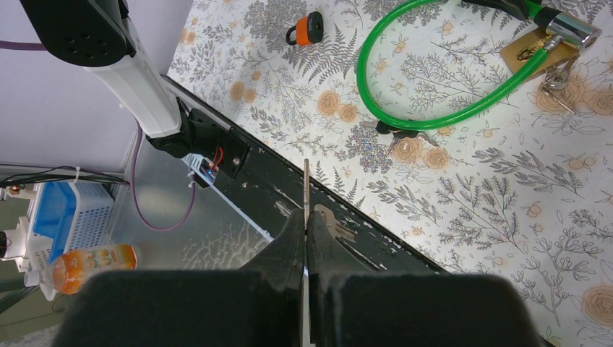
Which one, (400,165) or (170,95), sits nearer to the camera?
(400,165)

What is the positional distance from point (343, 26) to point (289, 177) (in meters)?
0.26

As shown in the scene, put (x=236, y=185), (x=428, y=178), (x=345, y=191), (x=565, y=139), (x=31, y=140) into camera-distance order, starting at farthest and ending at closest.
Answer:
(x=31, y=140) → (x=236, y=185) → (x=345, y=191) → (x=428, y=178) → (x=565, y=139)

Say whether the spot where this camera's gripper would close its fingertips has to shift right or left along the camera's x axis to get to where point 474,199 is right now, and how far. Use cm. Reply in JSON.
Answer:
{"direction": "right", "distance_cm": 19.9}

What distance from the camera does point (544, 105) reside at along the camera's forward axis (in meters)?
0.34

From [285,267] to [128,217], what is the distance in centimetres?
88.1

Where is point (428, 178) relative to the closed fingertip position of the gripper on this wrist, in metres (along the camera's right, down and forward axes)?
(0.155, -0.016, 0.255)

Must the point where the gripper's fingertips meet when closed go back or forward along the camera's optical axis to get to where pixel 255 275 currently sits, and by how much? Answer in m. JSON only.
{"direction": "back", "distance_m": 0.115}

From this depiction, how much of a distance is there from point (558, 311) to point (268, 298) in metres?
0.41

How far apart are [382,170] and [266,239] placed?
0.24 m

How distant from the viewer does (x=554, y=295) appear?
0.33 m

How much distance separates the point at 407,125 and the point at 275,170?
0.24 metres

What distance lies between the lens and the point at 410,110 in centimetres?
42.2

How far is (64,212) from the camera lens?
784 mm

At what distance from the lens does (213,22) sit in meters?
0.67

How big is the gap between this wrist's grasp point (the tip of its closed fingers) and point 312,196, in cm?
35.2

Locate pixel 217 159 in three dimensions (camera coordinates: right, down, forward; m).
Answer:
(-0.181, -0.035, 0.612)

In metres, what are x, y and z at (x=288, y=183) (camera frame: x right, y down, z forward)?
(-0.036, 0.010, 0.530)

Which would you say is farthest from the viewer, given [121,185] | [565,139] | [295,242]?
[121,185]

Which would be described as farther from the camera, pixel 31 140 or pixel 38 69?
pixel 31 140

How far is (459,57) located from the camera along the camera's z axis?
39.1 centimetres

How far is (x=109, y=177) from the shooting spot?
2.655 ft

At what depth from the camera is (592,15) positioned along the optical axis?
1.057 feet

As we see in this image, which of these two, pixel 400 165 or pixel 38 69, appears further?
pixel 38 69

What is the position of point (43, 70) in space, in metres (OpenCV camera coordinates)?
(-0.541, -0.217, 0.629)

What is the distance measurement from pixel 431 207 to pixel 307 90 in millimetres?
272

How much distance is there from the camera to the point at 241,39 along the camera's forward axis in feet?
2.02
